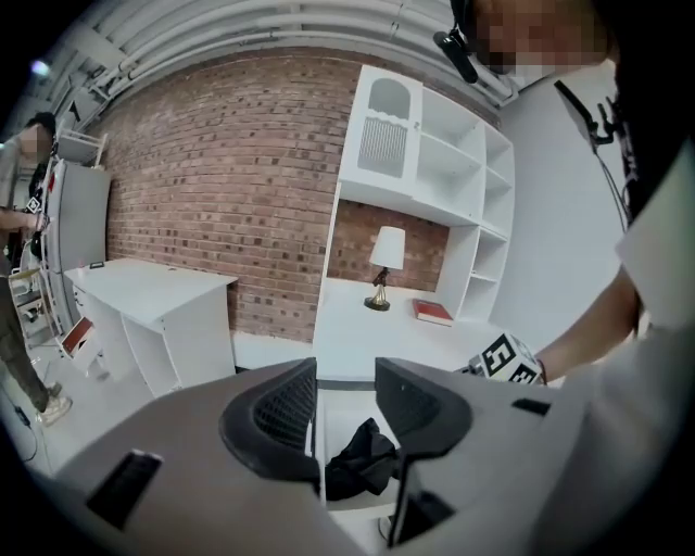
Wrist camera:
When the point at 400,235 and the point at 253,361 are compared by camera distance, the farther is the point at 253,361.
The point at 272,200 sits deeper in the scene than the point at 307,408, by 74.4 centimetres.
The camera is separated from the point at 369,269 by 97.9 centimetres.
The camera is separated from the point at 351,229 by 91.2 centimetres.
